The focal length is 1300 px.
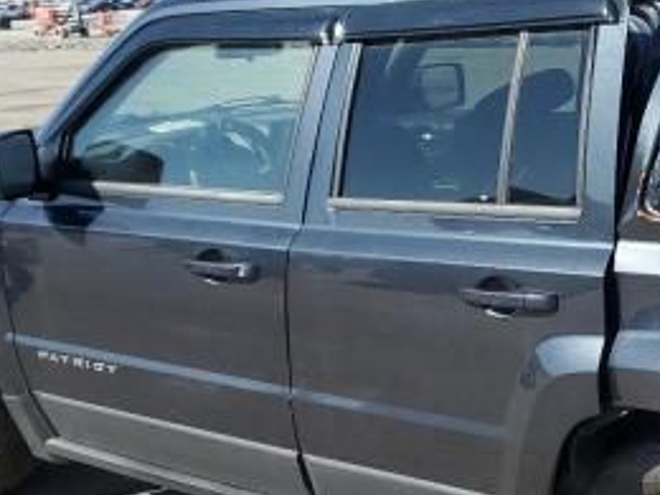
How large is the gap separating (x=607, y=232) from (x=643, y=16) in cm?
54

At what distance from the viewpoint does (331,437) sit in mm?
3794

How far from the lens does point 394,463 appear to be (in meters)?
3.64

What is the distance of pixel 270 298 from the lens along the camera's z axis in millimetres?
3834

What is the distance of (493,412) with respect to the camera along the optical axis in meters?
3.36

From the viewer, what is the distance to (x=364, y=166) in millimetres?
3730

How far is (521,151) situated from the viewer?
3393 mm

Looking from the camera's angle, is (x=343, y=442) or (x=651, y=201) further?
(x=343, y=442)

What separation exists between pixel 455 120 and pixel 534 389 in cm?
81

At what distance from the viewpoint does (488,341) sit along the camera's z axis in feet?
10.9

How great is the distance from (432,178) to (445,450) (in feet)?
2.45

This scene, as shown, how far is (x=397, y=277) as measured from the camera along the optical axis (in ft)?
11.5

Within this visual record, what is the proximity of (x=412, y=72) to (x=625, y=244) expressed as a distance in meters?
0.88

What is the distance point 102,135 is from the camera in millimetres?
4455

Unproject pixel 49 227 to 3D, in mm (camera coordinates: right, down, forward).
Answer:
(-924, -63, 4475)

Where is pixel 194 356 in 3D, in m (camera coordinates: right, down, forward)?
(-0.42, 0.34, 4.09)

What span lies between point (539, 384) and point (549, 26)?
901 mm

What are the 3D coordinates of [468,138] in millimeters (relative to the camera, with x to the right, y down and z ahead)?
(377, -296, 3550)

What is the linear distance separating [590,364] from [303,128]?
3.97ft

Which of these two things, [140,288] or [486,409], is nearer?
[486,409]

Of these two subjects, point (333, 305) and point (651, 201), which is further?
point (333, 305)
